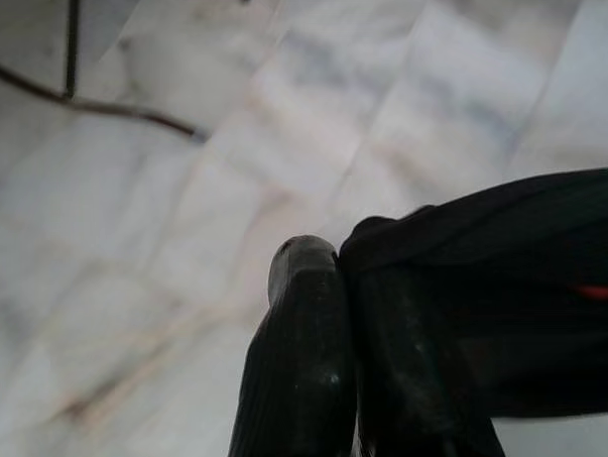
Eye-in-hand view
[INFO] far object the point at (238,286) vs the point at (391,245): point at (238,286)
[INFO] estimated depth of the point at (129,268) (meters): 0.717
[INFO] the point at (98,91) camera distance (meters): 0.804
